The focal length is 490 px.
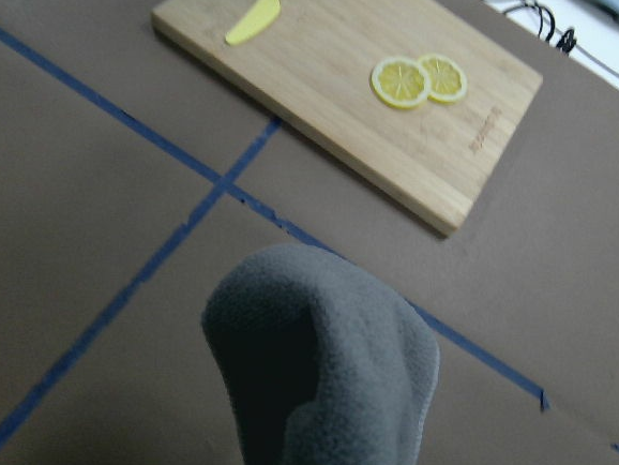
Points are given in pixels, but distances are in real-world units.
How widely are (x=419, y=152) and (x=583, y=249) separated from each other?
17.5 centimetres

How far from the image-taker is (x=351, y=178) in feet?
1.345

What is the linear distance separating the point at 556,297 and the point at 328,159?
22.5 centimetres

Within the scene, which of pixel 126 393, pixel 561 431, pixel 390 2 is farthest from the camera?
pixel 390 2

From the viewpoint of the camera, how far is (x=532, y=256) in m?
0.425

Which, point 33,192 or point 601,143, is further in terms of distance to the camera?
point 601,143

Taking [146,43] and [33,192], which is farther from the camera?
[146,43]

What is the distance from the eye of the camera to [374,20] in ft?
1.508

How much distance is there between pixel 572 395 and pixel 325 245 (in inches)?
9.00

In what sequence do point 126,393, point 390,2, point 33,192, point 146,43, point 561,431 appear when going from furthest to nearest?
point 390,2 → point 146,43 → point 561,431 → point 33,192 → point 126,393

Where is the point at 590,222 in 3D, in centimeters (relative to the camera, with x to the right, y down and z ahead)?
(26.0, -0.9, 45.4)

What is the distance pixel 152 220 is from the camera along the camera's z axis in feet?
1.173

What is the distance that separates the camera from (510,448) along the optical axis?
359 millimetres

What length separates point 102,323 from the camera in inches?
12.80

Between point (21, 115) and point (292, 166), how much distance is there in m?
0.202

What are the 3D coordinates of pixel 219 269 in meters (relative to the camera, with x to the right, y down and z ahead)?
(-0.065, 0.027, 0.356)

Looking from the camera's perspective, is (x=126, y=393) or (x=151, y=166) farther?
(x=151, y=166)

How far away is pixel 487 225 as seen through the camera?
0.425m

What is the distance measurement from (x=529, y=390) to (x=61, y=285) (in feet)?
1.142

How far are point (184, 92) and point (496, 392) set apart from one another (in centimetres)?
33.8

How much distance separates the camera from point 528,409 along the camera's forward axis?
373mm

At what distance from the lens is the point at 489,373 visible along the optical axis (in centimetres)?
37.6

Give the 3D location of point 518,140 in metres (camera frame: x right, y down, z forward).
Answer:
(0.199, -0.087, 0.469)
